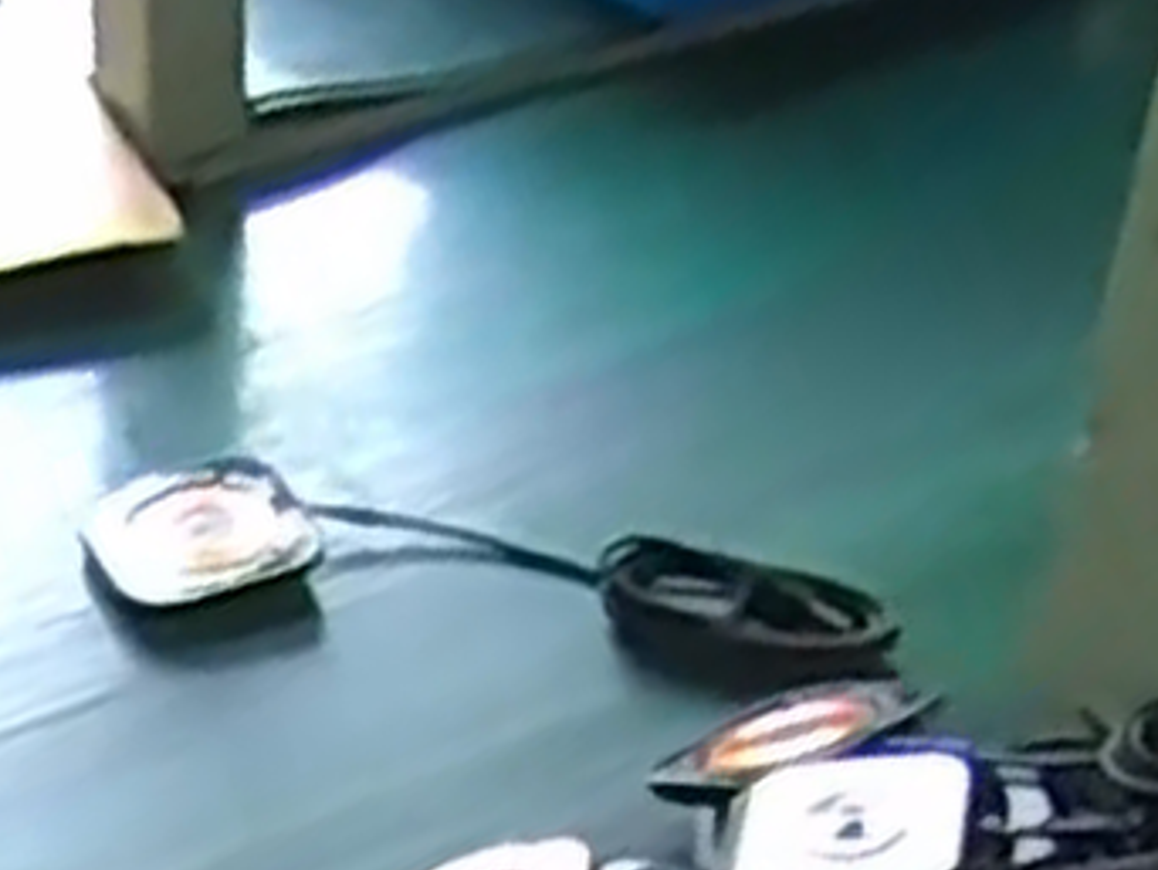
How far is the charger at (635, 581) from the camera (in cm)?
72.4
